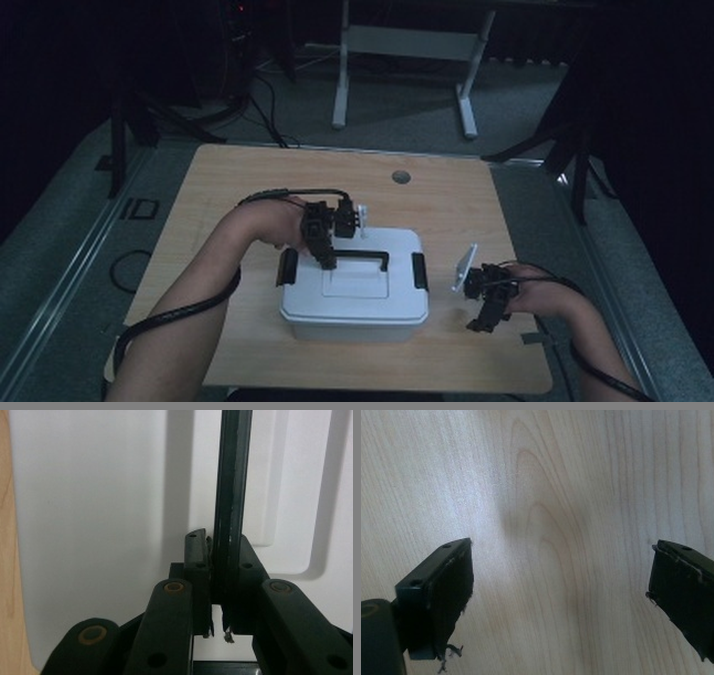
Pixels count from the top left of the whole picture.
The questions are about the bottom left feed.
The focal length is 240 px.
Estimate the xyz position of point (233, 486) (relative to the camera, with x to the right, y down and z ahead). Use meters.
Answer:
(0.019, -0.018, 0.077)

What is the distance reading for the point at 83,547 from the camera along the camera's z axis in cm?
16.7

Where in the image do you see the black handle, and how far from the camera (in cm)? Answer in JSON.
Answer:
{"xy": [232, 493], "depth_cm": 7.7}

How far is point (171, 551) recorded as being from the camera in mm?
162

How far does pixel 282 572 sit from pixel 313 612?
107mm

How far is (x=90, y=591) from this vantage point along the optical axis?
0.17m

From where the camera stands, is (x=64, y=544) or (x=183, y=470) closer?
(x=183, y=470)

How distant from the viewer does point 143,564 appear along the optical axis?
166mm

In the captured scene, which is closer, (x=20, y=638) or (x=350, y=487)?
(x=350, y=487)

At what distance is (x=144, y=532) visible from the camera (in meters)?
0.16

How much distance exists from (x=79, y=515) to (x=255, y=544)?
11.9 cm

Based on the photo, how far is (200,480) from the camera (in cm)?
14.7

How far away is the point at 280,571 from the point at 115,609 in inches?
4.70

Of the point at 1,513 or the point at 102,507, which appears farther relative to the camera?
the point at 1,513

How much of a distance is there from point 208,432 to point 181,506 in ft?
0.15

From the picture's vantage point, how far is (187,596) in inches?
2.77

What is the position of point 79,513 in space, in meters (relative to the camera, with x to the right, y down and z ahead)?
(-0.063, -0.019, 0.162)

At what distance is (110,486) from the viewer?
0.15 metres

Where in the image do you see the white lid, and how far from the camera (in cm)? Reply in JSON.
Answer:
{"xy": [94, 520], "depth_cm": 16.3}
